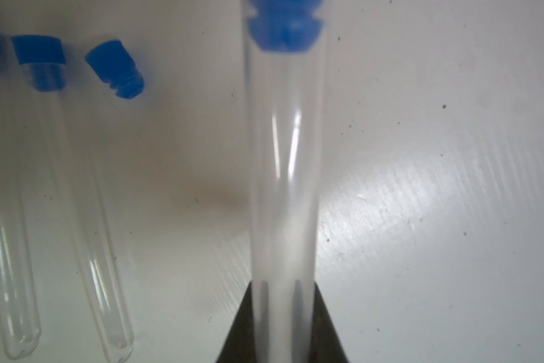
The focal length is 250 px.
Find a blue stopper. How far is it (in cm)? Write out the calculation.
Location: (109, 59)
Edges: (101, 80), (132, 59)
Size in pixels = sqrt((132 - 101)^2 + (80 - 59)^2) = 37 px
Real size: about 1.6 cm
Distance = focal length * real size / size in pixels = 250 * 1.6 / 37 = 10.8 cm
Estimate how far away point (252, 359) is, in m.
0.061
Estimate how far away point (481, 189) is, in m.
0.127
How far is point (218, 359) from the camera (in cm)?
6.2
